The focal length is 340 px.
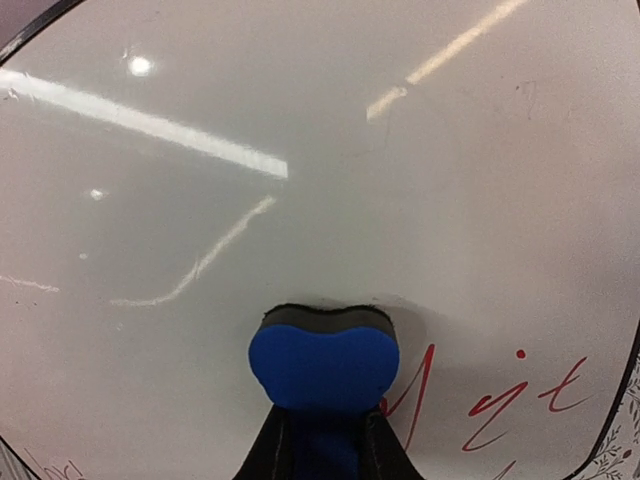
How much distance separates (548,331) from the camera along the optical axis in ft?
0.326

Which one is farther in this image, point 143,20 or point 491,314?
point 491,314

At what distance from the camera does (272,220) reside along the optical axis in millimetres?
90

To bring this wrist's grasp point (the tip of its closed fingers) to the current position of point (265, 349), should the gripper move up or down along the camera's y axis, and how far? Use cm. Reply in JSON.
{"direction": "up", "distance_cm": 2.5}

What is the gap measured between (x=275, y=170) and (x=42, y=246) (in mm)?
92

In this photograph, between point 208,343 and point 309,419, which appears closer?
point 309,419

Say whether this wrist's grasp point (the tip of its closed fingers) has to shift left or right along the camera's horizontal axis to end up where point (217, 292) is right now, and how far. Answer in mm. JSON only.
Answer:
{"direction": "left", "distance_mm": 32}

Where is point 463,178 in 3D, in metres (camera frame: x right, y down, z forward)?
(0.038, -0.016, 0.085)

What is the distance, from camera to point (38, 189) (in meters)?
0.088

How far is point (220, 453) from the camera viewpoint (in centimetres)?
12.6

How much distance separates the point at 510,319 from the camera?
9.8 cm

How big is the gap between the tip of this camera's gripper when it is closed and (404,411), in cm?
3.6

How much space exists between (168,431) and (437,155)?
14.9cm

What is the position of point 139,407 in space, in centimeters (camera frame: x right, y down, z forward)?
(-7.8, 7.2, 11.9)

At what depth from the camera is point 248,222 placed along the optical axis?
9.0 centimetres

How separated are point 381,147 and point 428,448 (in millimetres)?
121

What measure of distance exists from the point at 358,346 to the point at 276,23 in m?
0.082

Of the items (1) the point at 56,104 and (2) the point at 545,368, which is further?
(2) the point at 545,368

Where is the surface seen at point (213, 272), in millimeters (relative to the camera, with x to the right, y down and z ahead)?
(-31, 10, 95)

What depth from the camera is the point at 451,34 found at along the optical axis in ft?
0.236

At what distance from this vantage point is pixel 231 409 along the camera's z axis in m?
0.115

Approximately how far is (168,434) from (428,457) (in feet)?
0.376

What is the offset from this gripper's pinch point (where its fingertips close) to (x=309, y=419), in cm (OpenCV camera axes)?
(-0.5, -0.4, -1.1)

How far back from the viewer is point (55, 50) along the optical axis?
0.073m

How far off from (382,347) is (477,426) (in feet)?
0.261
